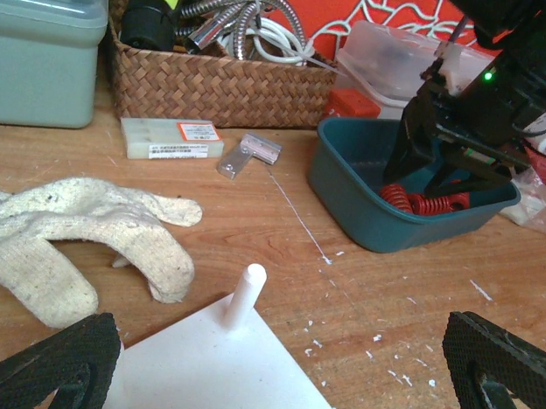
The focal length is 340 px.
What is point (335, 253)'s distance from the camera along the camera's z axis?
0.32 metres

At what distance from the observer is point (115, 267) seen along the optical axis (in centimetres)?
24.4

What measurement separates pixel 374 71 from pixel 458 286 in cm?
31.0

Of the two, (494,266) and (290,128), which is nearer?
(494,266)

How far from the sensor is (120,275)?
241 millimetres

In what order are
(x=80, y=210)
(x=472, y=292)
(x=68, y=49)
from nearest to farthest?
(x=80, y=210), (x=68, y=49), (x=472, y=292)

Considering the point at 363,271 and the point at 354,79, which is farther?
the point at 354,79

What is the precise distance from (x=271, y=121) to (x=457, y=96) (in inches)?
8.29

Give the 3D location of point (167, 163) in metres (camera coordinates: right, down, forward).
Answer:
(-0.106, -0.041, 0.345)

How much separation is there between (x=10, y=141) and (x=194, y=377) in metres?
0.27

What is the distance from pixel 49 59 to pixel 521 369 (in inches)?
13.62

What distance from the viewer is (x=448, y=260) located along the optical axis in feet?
1.20

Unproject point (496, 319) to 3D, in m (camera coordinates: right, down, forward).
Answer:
(0.216, 0.111, 0.321)

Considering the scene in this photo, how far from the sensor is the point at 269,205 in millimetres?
344

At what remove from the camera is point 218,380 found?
196 millimetres

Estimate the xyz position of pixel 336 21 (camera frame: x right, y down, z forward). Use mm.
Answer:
(107, -309, 575)

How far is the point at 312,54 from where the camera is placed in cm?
44.2

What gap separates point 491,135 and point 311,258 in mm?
180

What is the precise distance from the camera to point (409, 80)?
0.47 meters

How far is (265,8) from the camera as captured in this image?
0.41 metres

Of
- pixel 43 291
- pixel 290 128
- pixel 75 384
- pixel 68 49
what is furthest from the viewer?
pixel 290 128

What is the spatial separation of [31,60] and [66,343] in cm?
28.7
